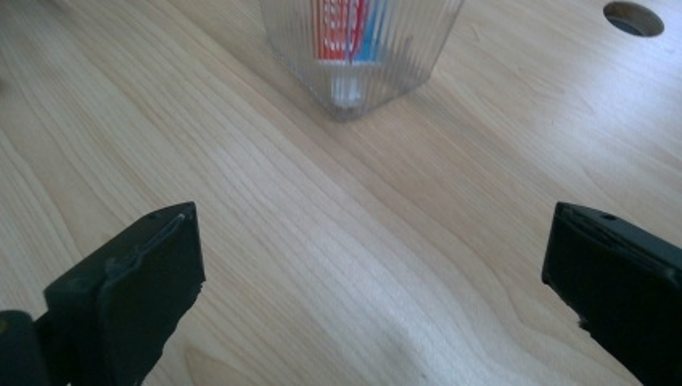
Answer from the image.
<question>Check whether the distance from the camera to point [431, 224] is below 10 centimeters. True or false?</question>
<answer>False</answer>
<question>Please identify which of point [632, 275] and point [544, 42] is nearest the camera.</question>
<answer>point [632, 275]</answer>
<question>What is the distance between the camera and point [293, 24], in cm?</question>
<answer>20.7</answer>
